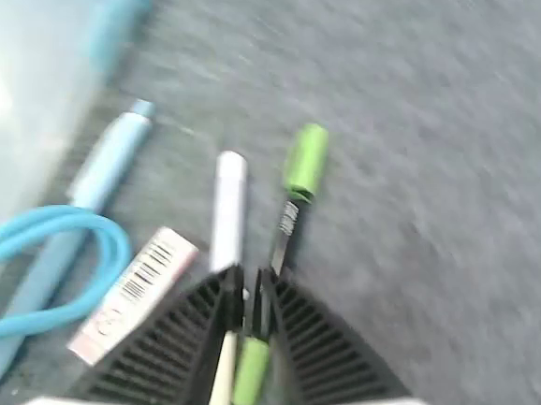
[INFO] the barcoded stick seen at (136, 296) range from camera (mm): 164
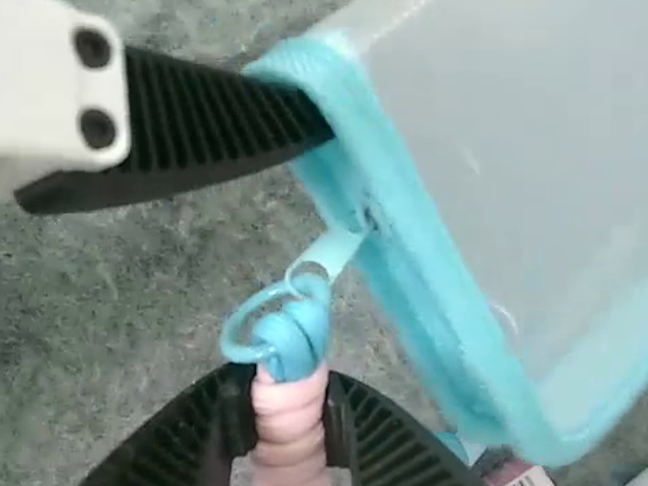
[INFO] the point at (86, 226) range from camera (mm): 205
